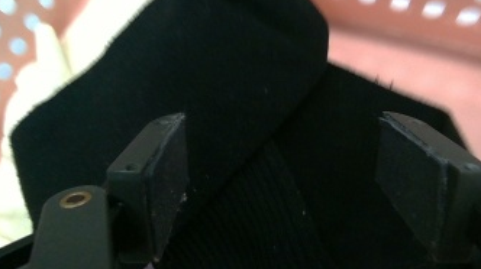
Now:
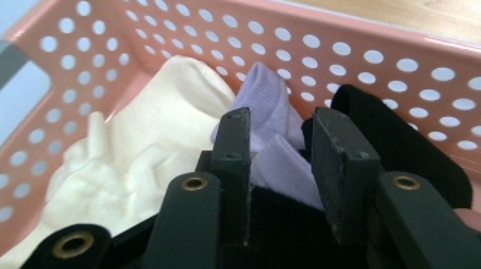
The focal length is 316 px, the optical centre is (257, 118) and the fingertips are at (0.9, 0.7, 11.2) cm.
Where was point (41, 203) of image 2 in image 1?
[1, 136]
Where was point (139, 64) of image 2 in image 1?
out of view
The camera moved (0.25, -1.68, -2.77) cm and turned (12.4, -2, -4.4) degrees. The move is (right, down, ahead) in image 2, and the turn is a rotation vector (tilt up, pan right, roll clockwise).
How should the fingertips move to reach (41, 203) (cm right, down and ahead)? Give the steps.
Match in image 1: (1, 136)
Lens distortion: small
Without the rotation = (1, 136) rotated by (-12.4, 2, 4.4) degrees = (8, 185)
Parallax in x = 8 - 41 = -33 px
Pixels from centre = 8 - 257 = -249 px
Depth = (focal length * move right - pixels from centre * move ahead) / parallax = (316 * 0.25 - (-249) * (-2.77)) / (-33) = (79 - 689.73) / (-33) = -610.73 / (-33) = 18.5 cm
Right of the camera ~ -12.8 cm
Down from the camera ~ 5.0 cm
Offset = (right, down, depth) - fingertips = (-12.8, 5.0, 18.5) - (0.9, 0.7, 11.2) = (-13.7, 4.3, 7.3) cm
Would the fingertips close on that exact spot? no
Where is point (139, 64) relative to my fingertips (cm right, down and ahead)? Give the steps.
Match in image 1: out of view, so can't triangulate
Depth ~ 23.7 cm
Right of the camera = (x - centre x) * depth / focal length = (139 - 257) * 23.7 / 316 = -8.8 cm
Down from the camera = (y - centre y) * depth / focal length = (64 - 118) * 23.7 / 316 = -4.0 cm
Offset = (right, down, depth) - fingertips = (-8.8, -4.0, 23.7) - (0.9, 0.7, 11.2) = (-9.7, -4.7, 12.5) cm
Would the fingertips close on that exact spot? no
